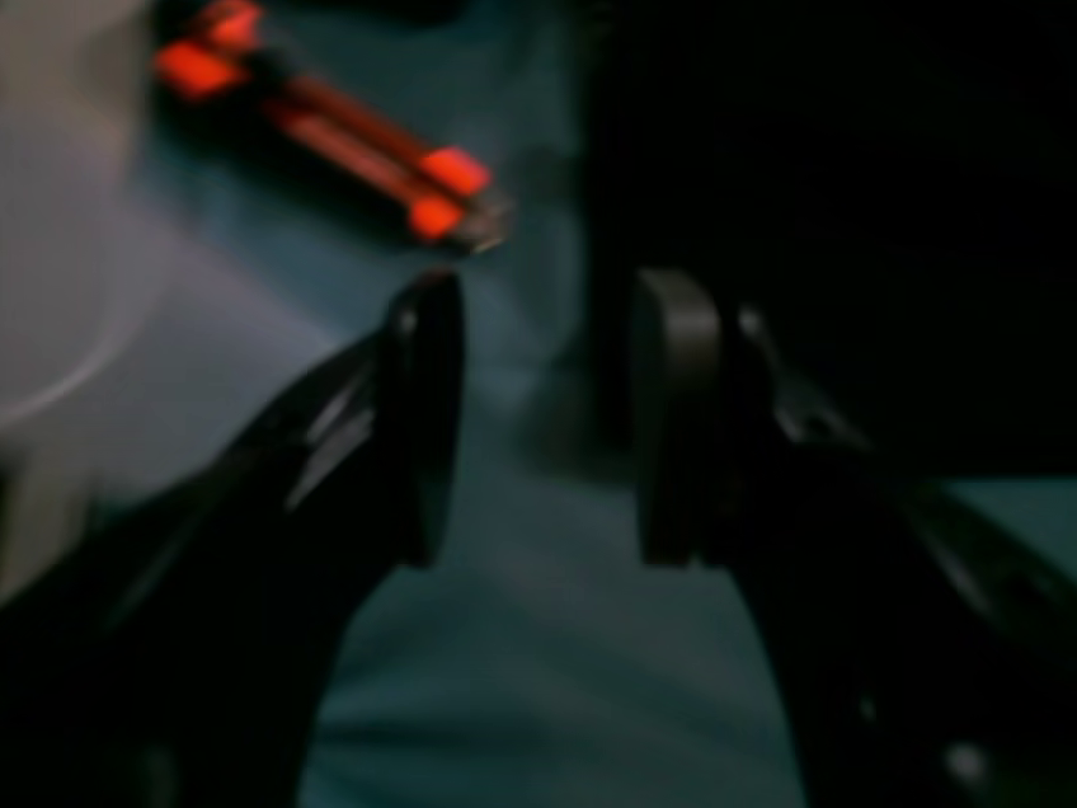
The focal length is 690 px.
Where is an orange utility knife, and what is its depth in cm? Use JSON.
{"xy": [215, 61], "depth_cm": 26.6}
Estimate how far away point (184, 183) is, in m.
0.271
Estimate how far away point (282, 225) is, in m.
0.269
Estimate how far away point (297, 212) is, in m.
0.270
